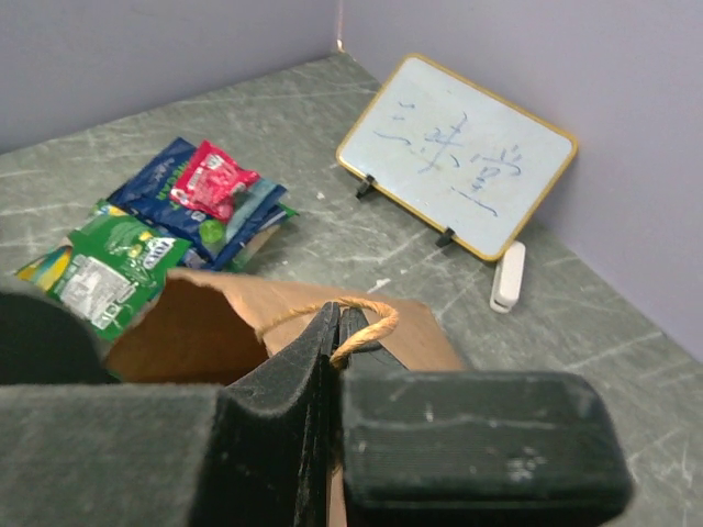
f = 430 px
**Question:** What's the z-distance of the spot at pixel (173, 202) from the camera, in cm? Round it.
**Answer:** 56 centimeters

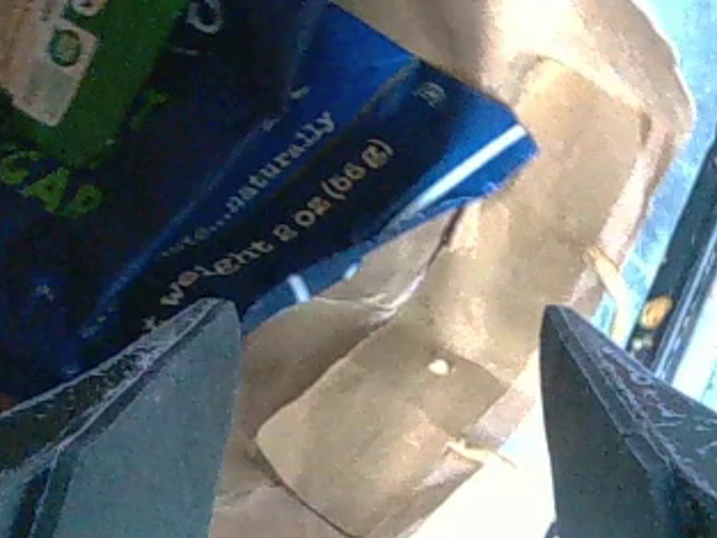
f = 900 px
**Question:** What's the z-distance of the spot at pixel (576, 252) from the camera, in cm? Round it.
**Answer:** 23 centimeters

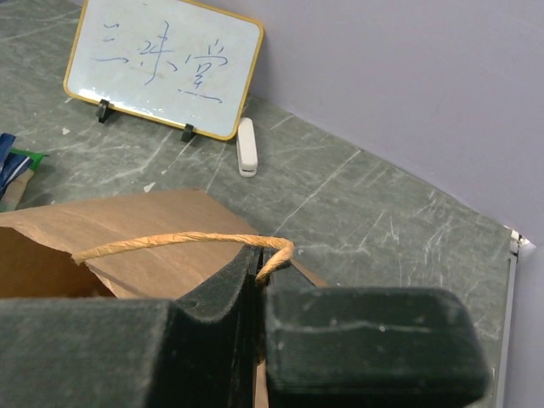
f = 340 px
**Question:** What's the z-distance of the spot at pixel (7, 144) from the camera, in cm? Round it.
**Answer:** 44 centimeters

